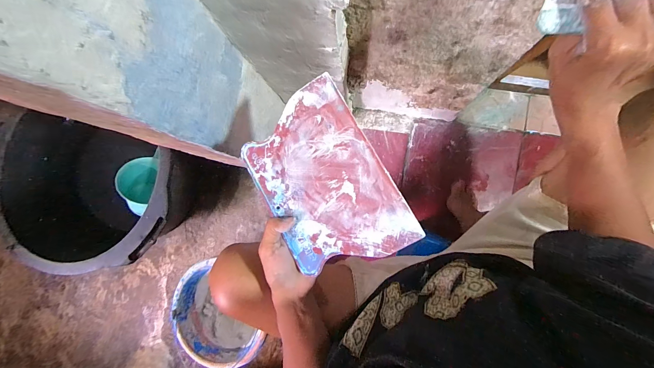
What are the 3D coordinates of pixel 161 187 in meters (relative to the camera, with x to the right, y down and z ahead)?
(-0.398, 0.008, 0.675)

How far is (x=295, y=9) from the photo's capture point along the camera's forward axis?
0.35 meters

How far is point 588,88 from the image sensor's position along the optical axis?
269 millimetres

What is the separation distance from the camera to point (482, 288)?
27.5cm

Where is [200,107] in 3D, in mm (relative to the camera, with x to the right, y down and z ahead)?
(-180, -108, 396)

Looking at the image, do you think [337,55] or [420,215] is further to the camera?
[420,215]

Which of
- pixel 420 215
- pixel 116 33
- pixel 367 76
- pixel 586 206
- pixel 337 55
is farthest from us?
pixel 420 215

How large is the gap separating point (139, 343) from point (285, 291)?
86.9 cm

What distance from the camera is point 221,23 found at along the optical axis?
0.40 metres

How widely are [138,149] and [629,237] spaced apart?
97.7 cm

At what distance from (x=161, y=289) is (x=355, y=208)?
0.86m

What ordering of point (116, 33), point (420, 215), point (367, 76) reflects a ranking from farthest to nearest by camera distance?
point (420, 215)
point (367, 76)
point (116, 33)

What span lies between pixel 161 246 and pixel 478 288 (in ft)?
3.06

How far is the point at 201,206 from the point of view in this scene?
88.8cm

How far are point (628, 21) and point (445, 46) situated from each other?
25.2 cm

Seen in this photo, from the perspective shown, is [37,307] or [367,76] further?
[37,307]

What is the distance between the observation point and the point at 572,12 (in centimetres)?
24.9

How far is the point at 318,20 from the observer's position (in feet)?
1.20

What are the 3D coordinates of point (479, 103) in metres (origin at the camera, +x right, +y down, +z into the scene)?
(0.433, -0.229, 0.793)

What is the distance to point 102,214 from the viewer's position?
29.93 inches

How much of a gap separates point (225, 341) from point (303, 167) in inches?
24.76

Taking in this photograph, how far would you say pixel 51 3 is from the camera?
0.653ft

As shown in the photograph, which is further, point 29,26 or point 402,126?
point 402,126
